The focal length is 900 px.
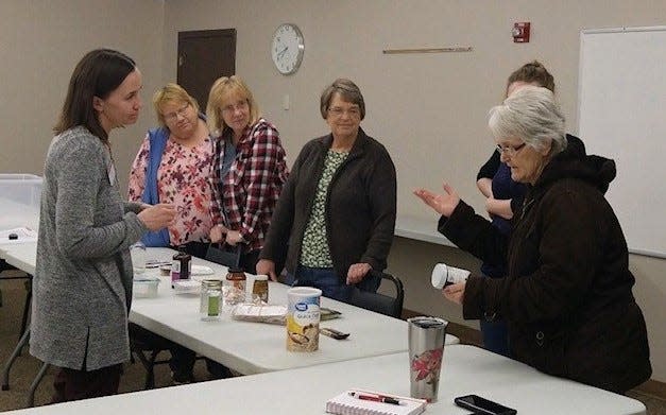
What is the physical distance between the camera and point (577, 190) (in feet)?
7.12

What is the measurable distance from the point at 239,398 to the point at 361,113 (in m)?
1.85

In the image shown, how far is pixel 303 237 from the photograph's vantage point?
3.66 meters

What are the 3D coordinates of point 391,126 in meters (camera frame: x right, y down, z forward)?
(0.40, -0.55, 6.11)

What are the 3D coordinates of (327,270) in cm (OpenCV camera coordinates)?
(-2, 25, 362)

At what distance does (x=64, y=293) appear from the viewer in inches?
103

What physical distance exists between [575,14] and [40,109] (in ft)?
16.1

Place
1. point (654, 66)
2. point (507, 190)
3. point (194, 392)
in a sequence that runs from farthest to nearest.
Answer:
point (654, 66) → point (507, 190) → point (194, 392)

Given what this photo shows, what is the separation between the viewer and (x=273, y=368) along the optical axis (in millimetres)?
2359

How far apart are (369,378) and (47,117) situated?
6.39 m

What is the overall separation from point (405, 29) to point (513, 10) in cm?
93

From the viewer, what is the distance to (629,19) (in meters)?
4.63

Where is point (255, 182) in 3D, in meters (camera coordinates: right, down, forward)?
(-0.35, -0.12, 4.08)

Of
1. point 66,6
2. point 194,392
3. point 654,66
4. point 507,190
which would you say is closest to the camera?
point 194,392

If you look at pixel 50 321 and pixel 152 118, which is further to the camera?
pixel 152 118

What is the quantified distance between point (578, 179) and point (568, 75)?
2901 millimetres

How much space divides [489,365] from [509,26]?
3.32 meters

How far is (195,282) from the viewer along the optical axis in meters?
3.36

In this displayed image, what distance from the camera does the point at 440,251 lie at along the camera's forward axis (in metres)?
5.79

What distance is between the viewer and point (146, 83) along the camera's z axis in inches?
337

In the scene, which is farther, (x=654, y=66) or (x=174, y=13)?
(x=174, y=13)

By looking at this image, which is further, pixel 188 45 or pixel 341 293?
pixel 188 45

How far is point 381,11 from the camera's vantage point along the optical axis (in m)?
6.16
